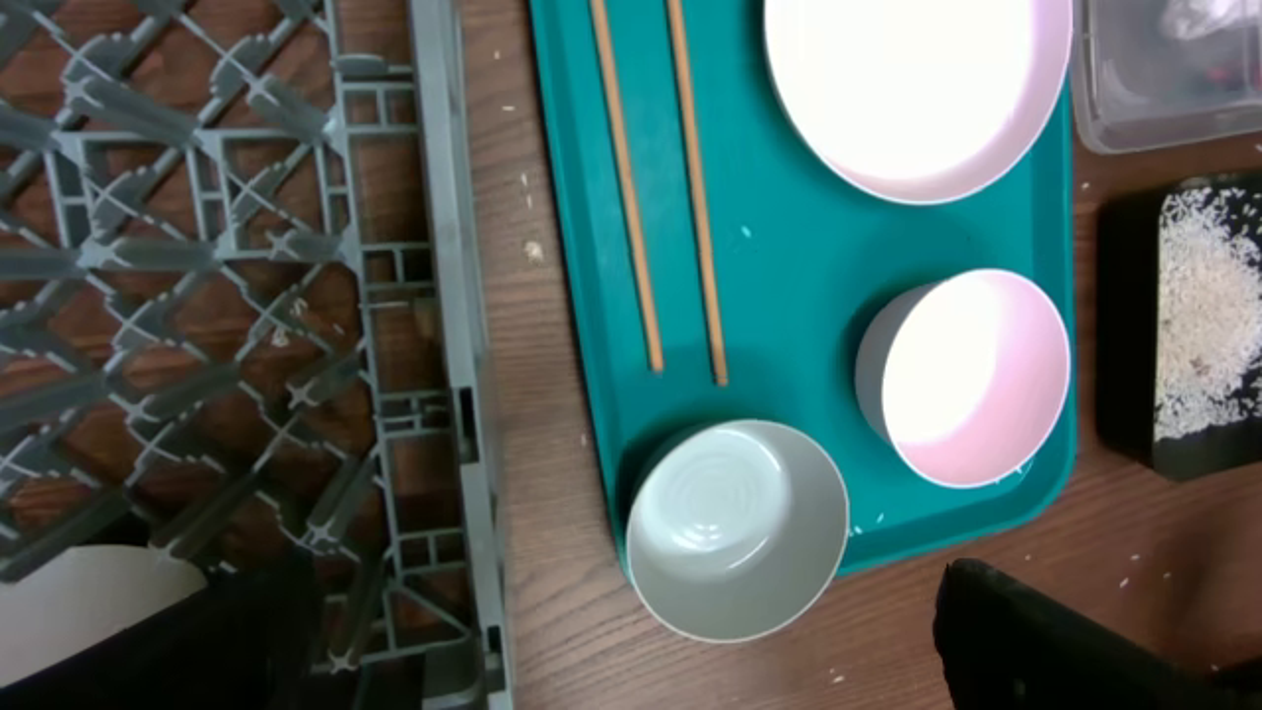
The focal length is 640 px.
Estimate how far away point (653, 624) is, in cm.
37.6
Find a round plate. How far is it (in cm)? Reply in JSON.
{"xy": [917, 89], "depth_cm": 35.4}
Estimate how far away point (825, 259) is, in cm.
36.2
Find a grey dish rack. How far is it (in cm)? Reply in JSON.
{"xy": [217, 239], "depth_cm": 27.8}
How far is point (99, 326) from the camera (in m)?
0.281
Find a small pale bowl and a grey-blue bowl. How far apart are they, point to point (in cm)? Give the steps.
Small pale bowl: at (971, 375), depth ≈ 38.5 cm
Grey-blue bowl: at (738, 529), depth ≈ 37.1 cm
Gap across the image ≈ 16.8 cm
Depth gap = 38.5 - 37.1 = 1.4 cm
Distance = √(gap across the image² + depth gap²) = √(16.8² + 1.4²) = 16.9 cm
